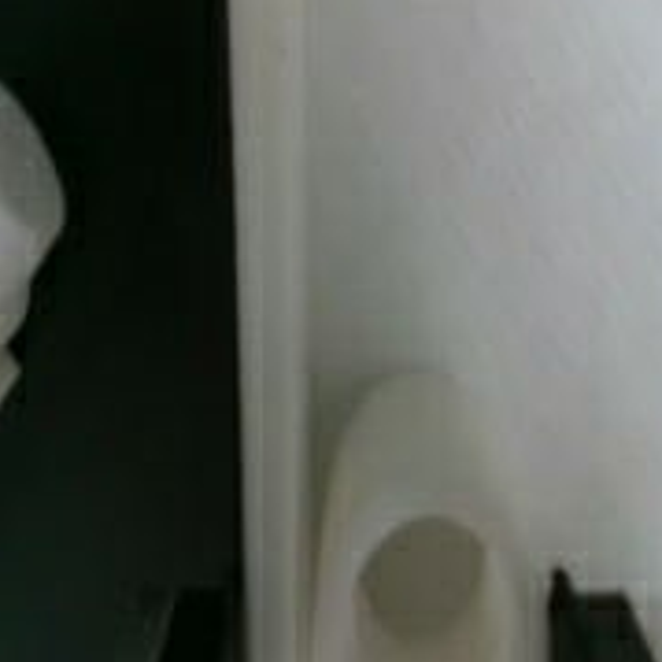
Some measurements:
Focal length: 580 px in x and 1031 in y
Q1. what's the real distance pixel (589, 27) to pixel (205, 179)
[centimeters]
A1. 7.0cm

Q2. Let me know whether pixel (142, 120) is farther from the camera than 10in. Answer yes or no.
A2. no

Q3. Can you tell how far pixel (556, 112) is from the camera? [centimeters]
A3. 8.2cm

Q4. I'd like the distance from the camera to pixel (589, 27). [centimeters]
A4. 8.0cm

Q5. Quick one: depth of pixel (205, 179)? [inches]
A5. 4.5in

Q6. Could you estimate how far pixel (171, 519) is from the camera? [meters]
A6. 0.130m

